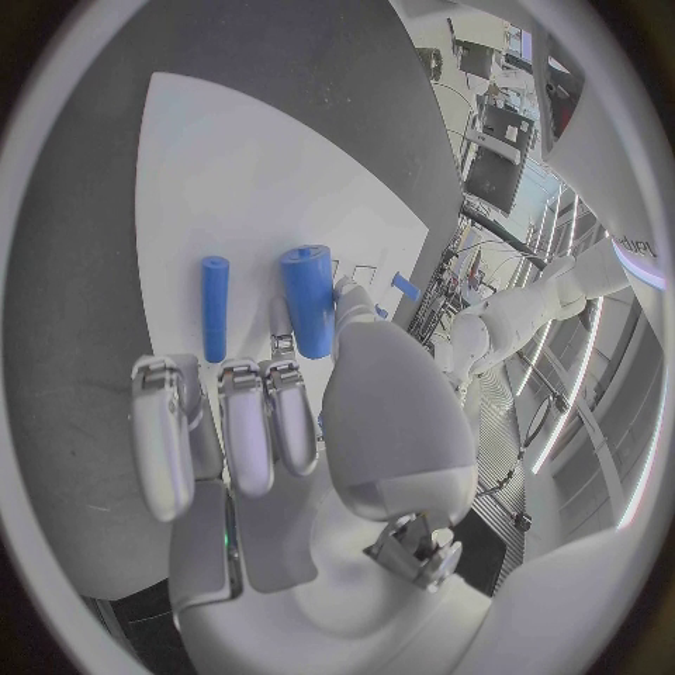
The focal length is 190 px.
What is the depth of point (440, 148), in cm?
20.6
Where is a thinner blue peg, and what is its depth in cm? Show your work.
Location: (214, 308)
Edge pixels: (215, 256), (215, 363)
Span in pixels = 363 - 256 = 107 px
Actual span ~ 5.0 cm
Depth = focal length * actual span / span in pixels = 190 * 5.0 / 107 = 8.9 cm
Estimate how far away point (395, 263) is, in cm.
25.8
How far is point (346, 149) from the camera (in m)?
0.113
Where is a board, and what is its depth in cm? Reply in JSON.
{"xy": [241, 169], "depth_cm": 7.6}
